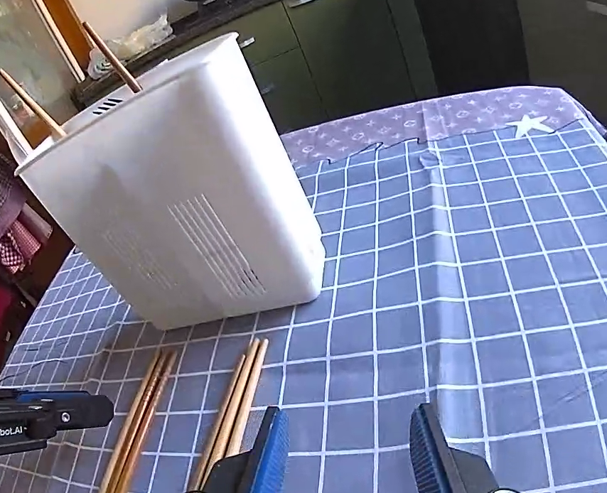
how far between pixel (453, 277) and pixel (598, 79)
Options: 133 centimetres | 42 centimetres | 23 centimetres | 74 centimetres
74 centimetres

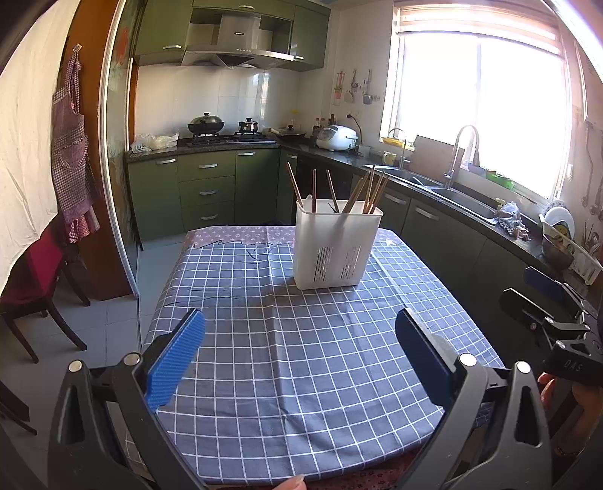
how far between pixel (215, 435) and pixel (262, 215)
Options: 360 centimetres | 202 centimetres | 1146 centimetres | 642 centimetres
202 centimetres

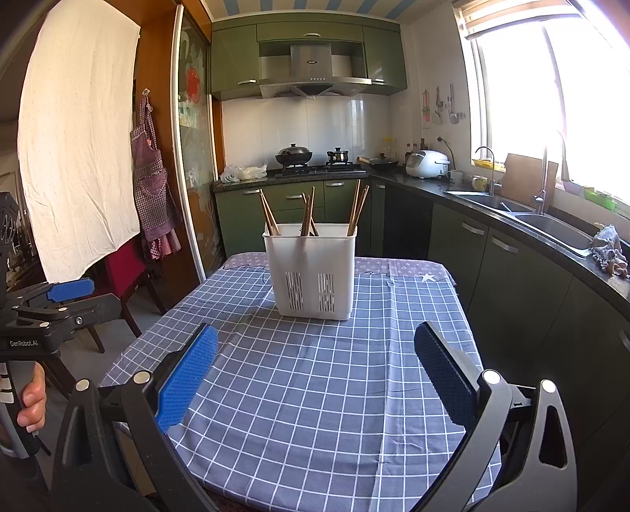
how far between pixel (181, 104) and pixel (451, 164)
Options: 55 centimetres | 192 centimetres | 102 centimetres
192 centimetres

